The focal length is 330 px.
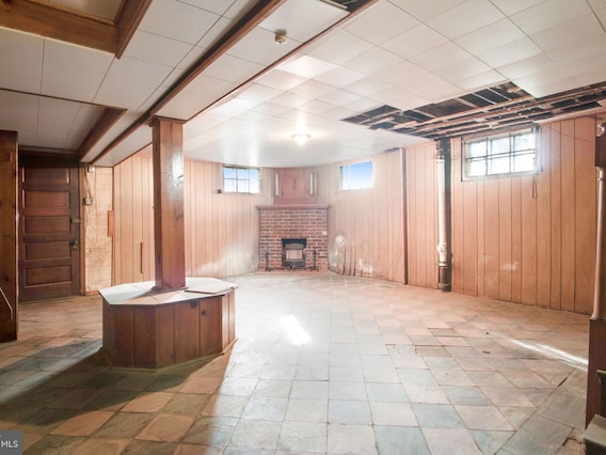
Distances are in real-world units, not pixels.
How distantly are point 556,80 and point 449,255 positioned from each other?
2.93 metres

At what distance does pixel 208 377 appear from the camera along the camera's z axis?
2531mm

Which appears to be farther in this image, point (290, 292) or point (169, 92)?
point (290, 292)

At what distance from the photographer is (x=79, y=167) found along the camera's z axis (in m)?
5.44

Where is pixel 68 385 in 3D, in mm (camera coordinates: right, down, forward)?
(-1770, 1188, 2390)

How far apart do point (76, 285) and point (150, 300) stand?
3.80m

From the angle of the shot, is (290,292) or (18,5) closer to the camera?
(18,5)

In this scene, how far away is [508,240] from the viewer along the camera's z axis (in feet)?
15.6

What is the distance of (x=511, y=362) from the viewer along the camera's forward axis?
2.81 m

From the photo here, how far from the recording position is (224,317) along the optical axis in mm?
3002

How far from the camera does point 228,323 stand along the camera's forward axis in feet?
10.2

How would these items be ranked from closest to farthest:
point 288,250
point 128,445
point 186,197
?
point 128,445
point 186,197
point 288,250

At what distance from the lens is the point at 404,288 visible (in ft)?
18.8

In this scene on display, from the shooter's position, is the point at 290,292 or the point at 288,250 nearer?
the point at 290,292

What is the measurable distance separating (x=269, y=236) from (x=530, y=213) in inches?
201

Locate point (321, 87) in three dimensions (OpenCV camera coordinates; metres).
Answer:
(0.18, -1.38, 3.22)

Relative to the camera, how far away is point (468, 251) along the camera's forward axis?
5.21m

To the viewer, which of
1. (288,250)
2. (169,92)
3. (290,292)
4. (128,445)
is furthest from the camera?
(288,250)

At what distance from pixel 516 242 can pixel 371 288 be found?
7.45ft

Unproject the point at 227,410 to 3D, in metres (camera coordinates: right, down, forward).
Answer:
(-0.48, 1.17, 2.07)

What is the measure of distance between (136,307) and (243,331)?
4.38ft

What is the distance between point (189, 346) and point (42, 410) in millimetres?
1030

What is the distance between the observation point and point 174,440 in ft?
5.78
